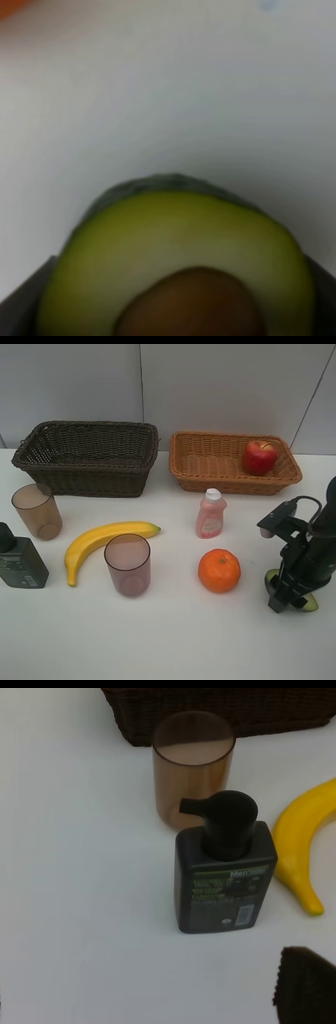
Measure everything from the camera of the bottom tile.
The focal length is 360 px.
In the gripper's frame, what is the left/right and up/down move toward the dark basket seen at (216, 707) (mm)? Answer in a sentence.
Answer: Move 109 mm to the right and 70 mm up to align with the dark basket seen at (216, 707).
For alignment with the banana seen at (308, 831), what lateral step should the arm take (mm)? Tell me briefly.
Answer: 176 mm to the right or so.
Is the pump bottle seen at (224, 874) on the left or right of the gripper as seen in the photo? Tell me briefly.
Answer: Easy: right.
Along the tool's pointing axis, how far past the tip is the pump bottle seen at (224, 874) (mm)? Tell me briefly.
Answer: Around 128 mm forward.
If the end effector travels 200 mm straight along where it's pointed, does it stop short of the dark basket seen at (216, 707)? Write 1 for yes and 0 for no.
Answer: 1
